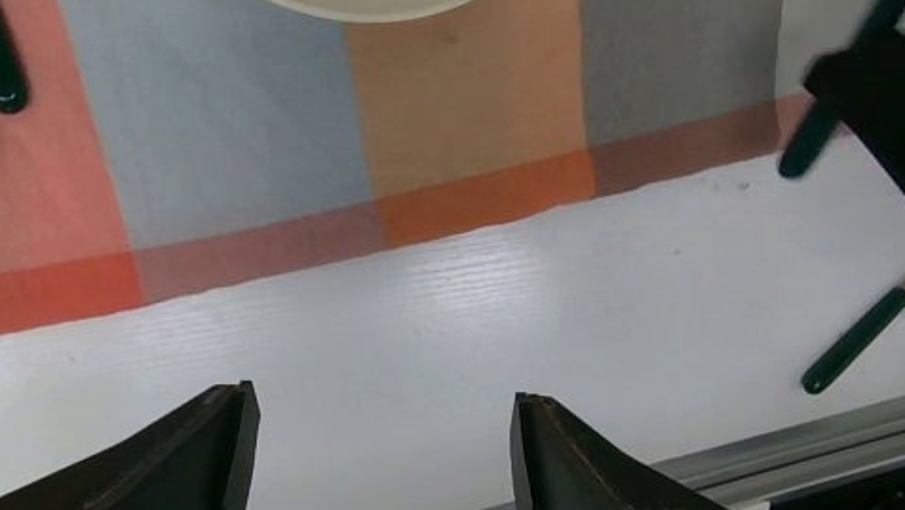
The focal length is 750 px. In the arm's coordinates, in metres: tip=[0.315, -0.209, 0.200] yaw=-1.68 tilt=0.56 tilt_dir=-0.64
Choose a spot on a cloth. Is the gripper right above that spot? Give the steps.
Cloth: at (211, 137)
Where the gripper would land: (264, 197)
Offset right in the image ≈ -0.019 m
Offset up in the image ≈ 0.025 m
Image right, in the arm's axes = (cos(yaw), sin(yaw)) = (cos(-1.68), sin(-1.68)) = (-0.109, -0.994)
Image up, in the arm's axes = (-sin(yaw), cos(yaw)) = (0.994, -0.109)
Move = offset right · image right + offset up · image up = -0.019 · (-0.109, -0.994) + 0.025 · (0.994, -0.109) = (0.027, 0.016) m
Target = tip + move = (0.315, -0.209) + (0.027, 0.016) = (0.342, -0.193) m
Distance to move = √(0.027² + 0.016²) = 0.031 m
Lined up (within 0.02 m)? 0.031 ≥ 0.02, so no
